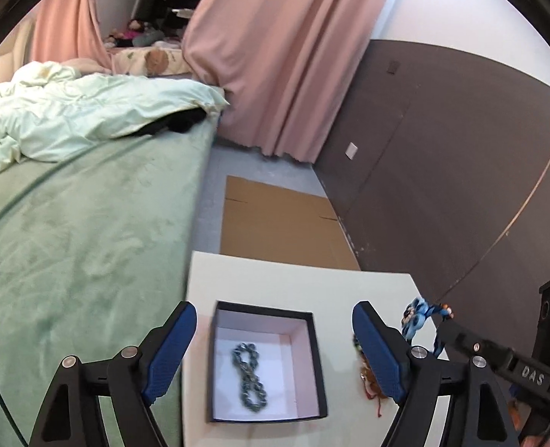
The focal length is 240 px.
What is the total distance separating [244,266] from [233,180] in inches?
42.63

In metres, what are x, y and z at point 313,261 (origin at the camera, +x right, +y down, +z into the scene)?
(0.177, 0.171, 1.050)

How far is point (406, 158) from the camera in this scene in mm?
925

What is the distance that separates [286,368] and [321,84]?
160.6 centimetres

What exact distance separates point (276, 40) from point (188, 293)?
1.49 m

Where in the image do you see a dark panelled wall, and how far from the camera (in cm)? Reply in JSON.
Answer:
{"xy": [443, 166], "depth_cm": 72.2}

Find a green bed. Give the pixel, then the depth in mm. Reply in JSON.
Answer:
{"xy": [80, 222], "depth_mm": 273}

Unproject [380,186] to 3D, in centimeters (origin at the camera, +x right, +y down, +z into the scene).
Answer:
(52.3, -19.0, 107.7)

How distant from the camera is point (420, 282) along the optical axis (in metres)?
0.75

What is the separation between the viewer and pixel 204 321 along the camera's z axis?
0.25 meters

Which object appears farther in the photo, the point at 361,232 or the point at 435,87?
the point at 361,232

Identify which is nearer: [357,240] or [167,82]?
[167,82]

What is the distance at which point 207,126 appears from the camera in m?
0.72

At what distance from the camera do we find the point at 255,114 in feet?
4.82

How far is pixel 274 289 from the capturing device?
1.043 ft

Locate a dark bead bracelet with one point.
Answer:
(249, 375)

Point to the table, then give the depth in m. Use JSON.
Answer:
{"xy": [291, 283], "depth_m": 0.336}

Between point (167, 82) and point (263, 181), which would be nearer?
point (167, 82)

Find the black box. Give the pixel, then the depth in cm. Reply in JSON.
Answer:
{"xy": [318, 370], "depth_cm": 19.4}

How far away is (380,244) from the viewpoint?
3.336 feet

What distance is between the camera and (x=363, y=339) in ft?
0.30

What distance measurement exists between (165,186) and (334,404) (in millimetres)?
450
